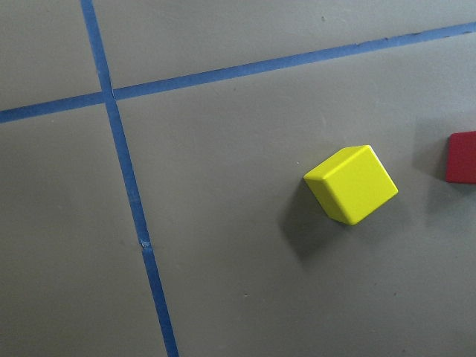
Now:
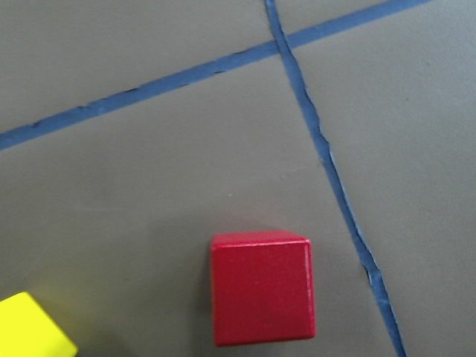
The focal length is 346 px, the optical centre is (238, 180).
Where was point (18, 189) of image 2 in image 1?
[345, 84]
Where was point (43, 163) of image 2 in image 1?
[361, 70]
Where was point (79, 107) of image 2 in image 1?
[386, 38]
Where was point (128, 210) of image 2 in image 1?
[405, 109]
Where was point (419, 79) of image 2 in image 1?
out of view
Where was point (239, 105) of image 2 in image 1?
[475, 56]
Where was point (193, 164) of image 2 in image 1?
[445, 88]
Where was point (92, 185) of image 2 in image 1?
[387, 90]
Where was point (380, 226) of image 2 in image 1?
out of view
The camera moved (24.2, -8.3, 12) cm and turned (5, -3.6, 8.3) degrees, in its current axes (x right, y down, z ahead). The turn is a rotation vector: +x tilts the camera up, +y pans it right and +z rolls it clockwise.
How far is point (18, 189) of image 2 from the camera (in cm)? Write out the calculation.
Same point in image 1: (345, 84)
Lens distortion: small
With the camera's turn undone = (345, 84) rotated by (-5, 3.6, -8.3) degrees = (354, 98)
Parallax in x = 354 − 18 = 336 px
Pixels from centre = 354 − 238 = 116 px
Depth = (focal length × move right − pixels from centre × move ahead) / parallax = (346 × 24.2 − 116 × 12) / 336 = (8373.2 − 1392) / 336 = 6981.2 / 336 = 20.8 cm
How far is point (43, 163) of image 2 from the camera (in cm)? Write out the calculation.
Same point in image 1: (361, 70)
Lens distortion: small
With the camera's turn undone = (361, 70) rotated by (-5, 3.6, -8.3) degrees = (367, 82)
Parallax in x = 367 − 43 = 324 px
Pixels from centre = 367 − 238 = 129 px
Depth = (focal length × move right − pixels from centre × move ahead) / parallax = (346 × 24.2 − 129 × 12) / 324 = (8373.2 − 1548) / 324 = 6825.2 / 324 = 21.1 cm
